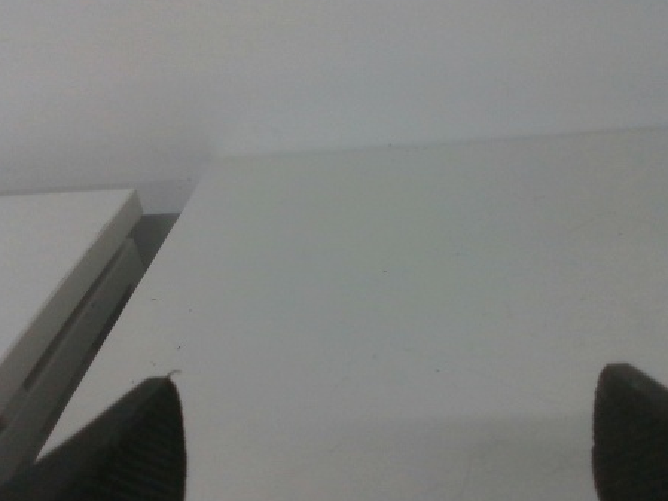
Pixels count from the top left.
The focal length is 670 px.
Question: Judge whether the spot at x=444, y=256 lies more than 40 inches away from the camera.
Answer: no

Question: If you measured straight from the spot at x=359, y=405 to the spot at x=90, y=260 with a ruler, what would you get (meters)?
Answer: approximately 0.276 meters

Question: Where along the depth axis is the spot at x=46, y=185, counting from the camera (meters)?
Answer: approximately 0.699 meters

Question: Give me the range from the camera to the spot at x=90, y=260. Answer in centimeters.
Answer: approximately 52.8 centimeters

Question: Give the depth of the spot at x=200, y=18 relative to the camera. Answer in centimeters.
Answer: approximately 59.0 centimeters

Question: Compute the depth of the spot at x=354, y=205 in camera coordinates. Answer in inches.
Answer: approximately 21.4 inches

